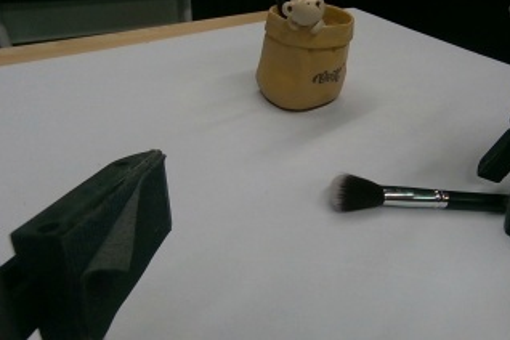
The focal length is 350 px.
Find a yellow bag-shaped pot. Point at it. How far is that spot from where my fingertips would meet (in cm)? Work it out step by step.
Where the fingertips would meet: at (331, 171), depth ~ 11.4 cm
Yellow bag-shaped pot: at (302, 61), depth ~ 29.1 cm
Forward = object depth - fingertip depth = 29.1 - 11.4 = 17.7 cm
Right of the fingertips ~ -0.9 cm
Down from the fingertips ~ -8.0 cm
Distance = sqrt(forward**2 + right**2 + down**2) = sqrt(17.7**2 + (-0.9)**2 + (-8.0)**2) = 19.4 cm
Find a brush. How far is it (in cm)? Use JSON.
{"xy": [356, 194], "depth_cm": 22.3}
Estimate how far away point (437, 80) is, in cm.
41.9
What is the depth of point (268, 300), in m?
0.171
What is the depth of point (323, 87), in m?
0.312
